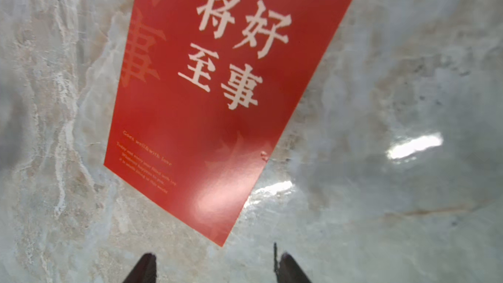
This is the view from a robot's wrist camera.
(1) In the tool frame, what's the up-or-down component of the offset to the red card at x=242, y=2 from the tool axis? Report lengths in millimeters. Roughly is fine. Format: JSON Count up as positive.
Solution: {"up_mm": 85}
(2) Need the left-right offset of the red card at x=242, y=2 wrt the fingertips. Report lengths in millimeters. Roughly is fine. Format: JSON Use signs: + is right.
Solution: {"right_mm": 9}
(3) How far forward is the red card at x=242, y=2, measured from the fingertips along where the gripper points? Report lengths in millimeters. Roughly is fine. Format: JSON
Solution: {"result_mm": 61}
